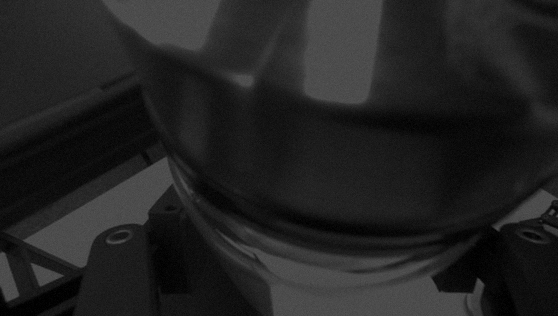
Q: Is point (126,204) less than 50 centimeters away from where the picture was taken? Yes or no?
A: yes
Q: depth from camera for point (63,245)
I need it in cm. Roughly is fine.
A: 37 centimeters
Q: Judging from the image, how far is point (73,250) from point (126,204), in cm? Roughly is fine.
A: 8 centimeters
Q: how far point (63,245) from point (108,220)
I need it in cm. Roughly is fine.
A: 6 centimeters
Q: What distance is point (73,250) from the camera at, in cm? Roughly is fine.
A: 37 centimeters
